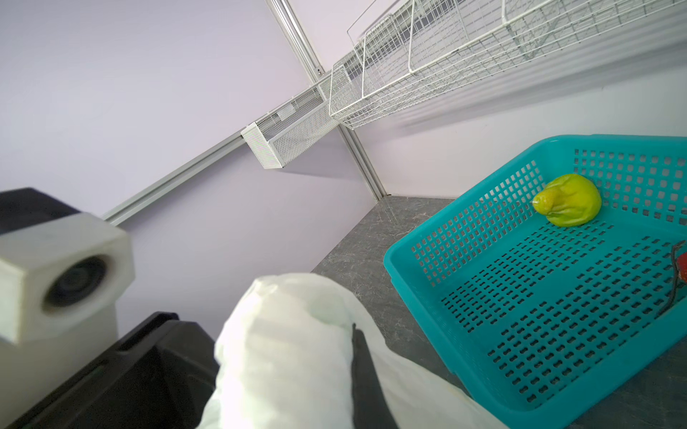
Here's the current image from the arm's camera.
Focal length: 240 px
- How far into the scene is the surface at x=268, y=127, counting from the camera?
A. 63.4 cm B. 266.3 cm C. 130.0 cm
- A.
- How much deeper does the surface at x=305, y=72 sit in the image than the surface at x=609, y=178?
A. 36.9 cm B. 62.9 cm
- A.
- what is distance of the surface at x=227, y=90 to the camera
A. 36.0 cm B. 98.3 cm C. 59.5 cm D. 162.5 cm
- C.
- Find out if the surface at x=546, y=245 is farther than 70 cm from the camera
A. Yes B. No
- B.
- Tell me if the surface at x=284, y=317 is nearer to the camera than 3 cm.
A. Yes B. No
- B.
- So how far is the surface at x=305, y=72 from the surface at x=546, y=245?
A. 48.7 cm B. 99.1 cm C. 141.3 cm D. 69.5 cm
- D.
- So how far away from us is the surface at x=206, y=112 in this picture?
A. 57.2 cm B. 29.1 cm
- A.
